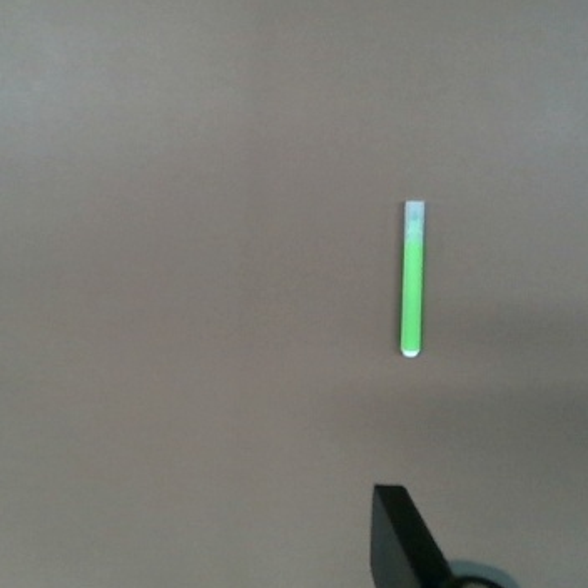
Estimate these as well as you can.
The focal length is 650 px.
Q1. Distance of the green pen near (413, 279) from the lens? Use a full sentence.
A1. The distance between the lens and the green pen near (413, 279) is 545 mm.

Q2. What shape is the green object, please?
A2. Long, thin and straight

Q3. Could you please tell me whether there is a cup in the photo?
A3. No, there isn't.

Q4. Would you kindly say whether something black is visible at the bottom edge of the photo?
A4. Yes, a black object is partly visible at the bottom edge.

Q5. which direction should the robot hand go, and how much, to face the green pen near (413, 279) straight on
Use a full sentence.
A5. Relative to where the gripper currently aims, the green pen near (413, 279) lies 168 mm right and 1 mm up.

